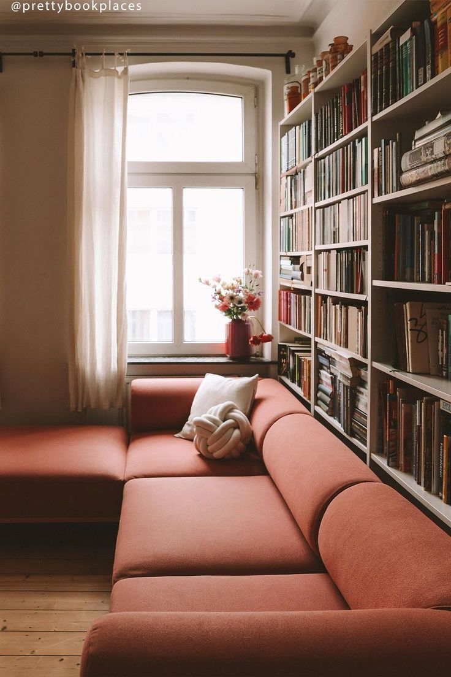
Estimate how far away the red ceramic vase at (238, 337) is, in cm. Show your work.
Edge pixels: (238, 319), (237, 360)
Real size ≈ 26.8 cm
Size in pixels = √((238 - 237)² + (360 - 319)²) = 41 px
Focal length ≈ 610 px
Depth = focal length × real size / size in pixels = 610 × 26.8 / 41 = 398.7 cm
